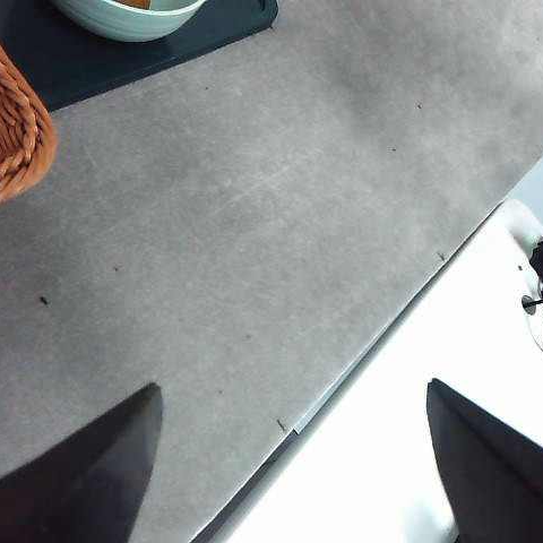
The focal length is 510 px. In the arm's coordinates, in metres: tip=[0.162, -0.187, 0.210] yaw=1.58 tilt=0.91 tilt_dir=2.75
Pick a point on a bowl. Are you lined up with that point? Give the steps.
Bowl: at (128, 20)
Going straight down, the gripper lands at: (137, 470)
Error right in the image ≈ -0.051 m
Error up in the image ≈ 0.245 m
Image right, in the arm's axes = (cos(yaw), sin(yaw)) = (cos(1.58), sin(1.58)) = (-0.009, 1.000)
Image up, in the arm's axes = (-sin(yaw), cos(yaw)) = (-1.000, -0.009)
Move = error right × image right + error up × image up = -0.051 × (-0.009, 1.000) + 0.245 × (-1.000, -0.009) = (-0.245, -0.053) m
Target = tip + move = (0.162, -0.187) + (-0.245, -0.053) = (-0.083, -0.240) m
Length of the move = √((-0.245)² + (-0.053)²) = 0.251 m
Lined up (within 0.02 m)? 0.251 ≥ 0.02, so no
